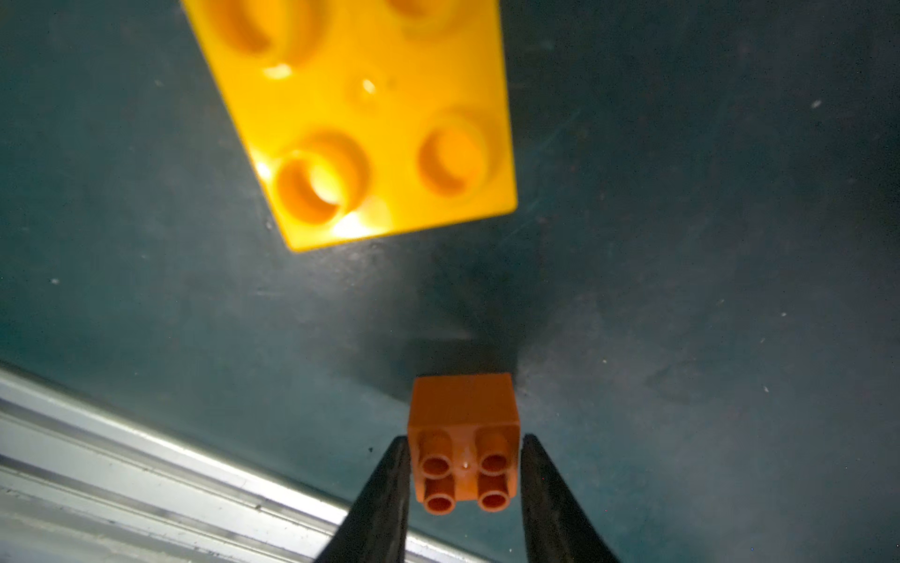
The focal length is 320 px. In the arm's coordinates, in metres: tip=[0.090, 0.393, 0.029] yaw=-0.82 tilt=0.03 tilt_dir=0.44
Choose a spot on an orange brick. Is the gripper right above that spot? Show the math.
Orange brick: pixel (462, 404)
Going straight down, the gripper lands at: (457, 457)
Offset right in the image ≈ 0.002 m
Offset up in the image ≈ 0.016 m
Image right, in the arm's axes = (cos(yaw), sin(yaw)) = (cos(-0.82), sin(-0.82)) = (0.682, -0.731)
Image up, in the arm's axes = (-sin(yaw), cos(yaw)) = (0.731, 0.682)
Move = offset right × image right + offset up × image up = 0.002 × (0.682, -0.731) + 0.016 × (0.731, 0.682) = (0.013, 0.009) m
Target = tip + move = (0.090, 0.393) + (0.013, 0.009) = (0.103, 0.402) m
Length of the move = √(0.013² + 0.009²) = 0.016 m
Lined up (within 0.02 m)? 0.016 < 0.02, so yes
